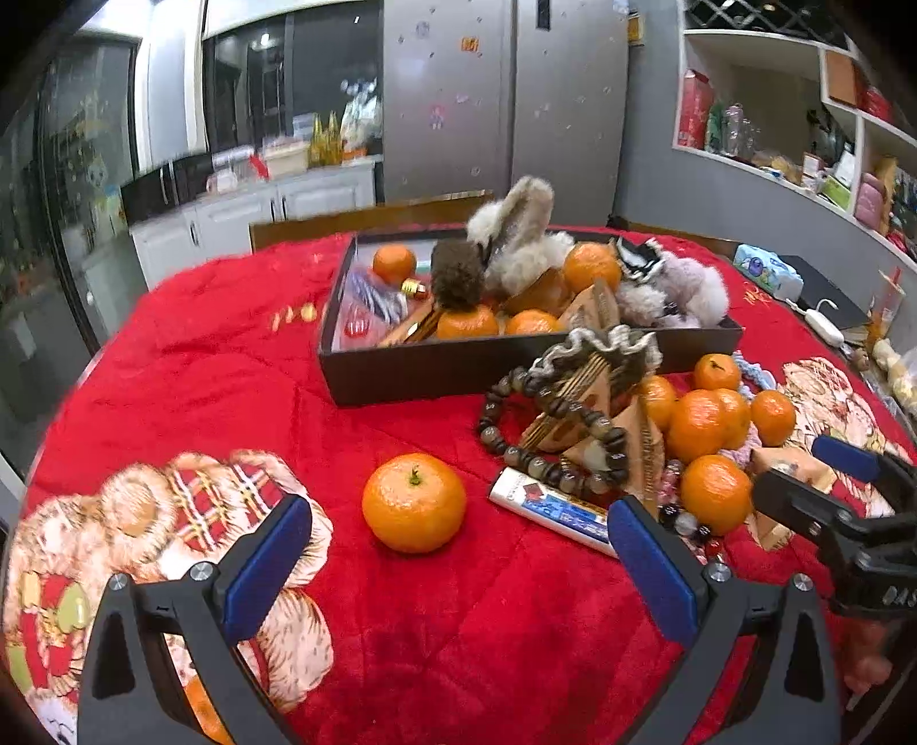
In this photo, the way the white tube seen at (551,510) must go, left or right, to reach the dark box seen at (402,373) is left.
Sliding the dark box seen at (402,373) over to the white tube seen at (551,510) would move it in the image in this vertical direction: down.
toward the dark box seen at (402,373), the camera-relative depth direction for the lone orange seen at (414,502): farther
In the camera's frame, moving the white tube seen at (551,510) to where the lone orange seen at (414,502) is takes 0.057 metres left, 0.011 metres up and 0.020 metres back.
